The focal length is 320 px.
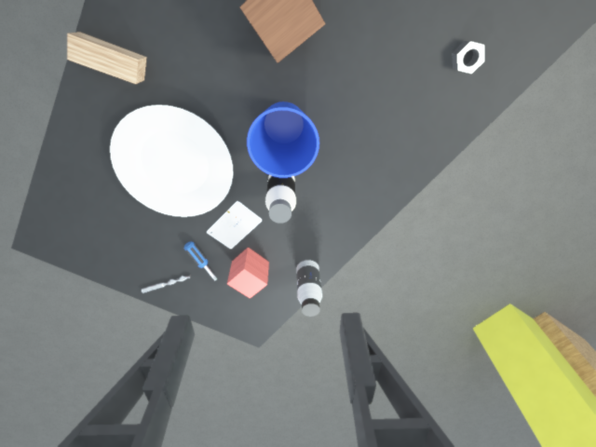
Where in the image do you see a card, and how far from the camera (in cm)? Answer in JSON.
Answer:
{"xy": [234, 224], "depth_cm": 54.5}

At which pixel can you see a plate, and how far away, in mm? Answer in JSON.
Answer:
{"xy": [171, 160], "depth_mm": 475}

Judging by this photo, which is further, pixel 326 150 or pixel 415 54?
pixel 326 150

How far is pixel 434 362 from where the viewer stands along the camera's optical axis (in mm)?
2046

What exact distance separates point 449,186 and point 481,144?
19.8 cm

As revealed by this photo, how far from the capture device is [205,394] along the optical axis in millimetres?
2179

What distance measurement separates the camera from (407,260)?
156.2 cm

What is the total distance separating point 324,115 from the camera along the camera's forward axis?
0.448 m

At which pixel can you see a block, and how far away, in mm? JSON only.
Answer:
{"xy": [106, 57], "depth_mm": 378}

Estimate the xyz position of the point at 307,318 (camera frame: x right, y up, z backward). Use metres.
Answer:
(0.054, -0.527, -1.776)

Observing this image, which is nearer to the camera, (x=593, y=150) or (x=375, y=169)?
(x=375, y=169)

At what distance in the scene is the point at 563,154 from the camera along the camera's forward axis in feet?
4.186

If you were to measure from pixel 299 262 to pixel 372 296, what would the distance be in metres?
1.209

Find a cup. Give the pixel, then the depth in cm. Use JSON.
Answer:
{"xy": [283, 141], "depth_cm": 46.3}

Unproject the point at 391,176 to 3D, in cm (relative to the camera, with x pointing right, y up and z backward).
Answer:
(14.8, 7.4, -50.4)

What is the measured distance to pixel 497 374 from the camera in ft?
7.030

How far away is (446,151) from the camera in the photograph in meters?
0.483

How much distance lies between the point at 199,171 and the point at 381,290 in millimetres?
1389

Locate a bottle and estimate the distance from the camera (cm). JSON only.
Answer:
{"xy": [280, 197], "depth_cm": 42.5}

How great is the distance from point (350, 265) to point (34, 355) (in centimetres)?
193.7

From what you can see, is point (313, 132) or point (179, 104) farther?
point (179, 104)

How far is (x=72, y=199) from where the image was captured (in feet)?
1.678

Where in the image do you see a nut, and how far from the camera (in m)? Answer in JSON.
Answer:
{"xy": [474, 60], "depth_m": 0.407}
